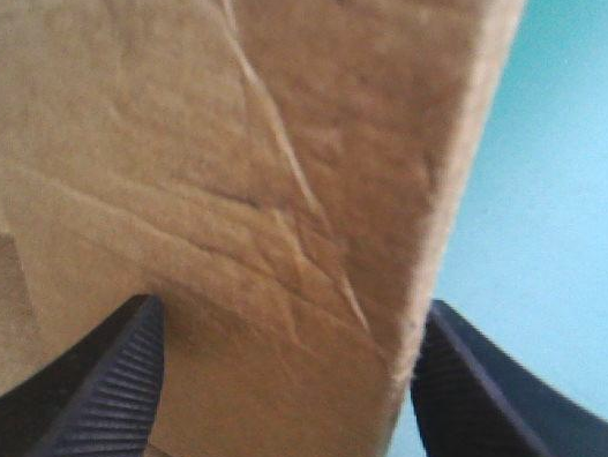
- Looking at this photo, what's the depth of point <289, 68>?
- 82 mm
- Looking at this photo, what's the depth of point <495, 172>?
- 248 mm
- Looking at this photo, what's the depth of point <29, 256>?
- 151 mm
- Looking at this photo, what's the depth of point <192, 137>?
- 97 mm
